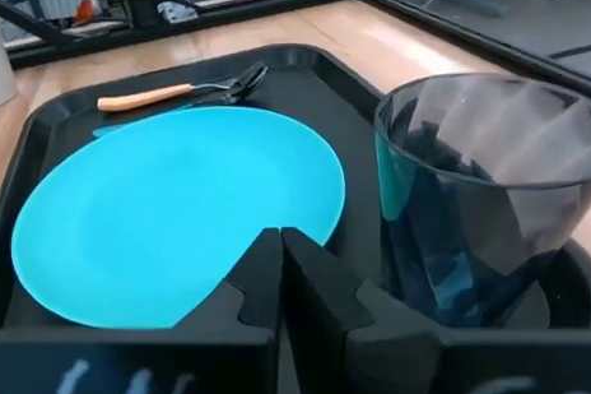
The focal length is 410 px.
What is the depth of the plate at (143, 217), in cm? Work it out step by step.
Actual size ≈ 19.7 cm
Edges: (26, 290), (317, 134)
Apparent size = √((317 − 26)² + (290 − 134)²) = 330 px
Distance = focal length × actual size / apparent size = 410 × 19.7 / 330 = 24.5 cm
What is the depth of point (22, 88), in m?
0.465
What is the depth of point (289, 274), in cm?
8.8
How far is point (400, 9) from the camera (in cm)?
50.3
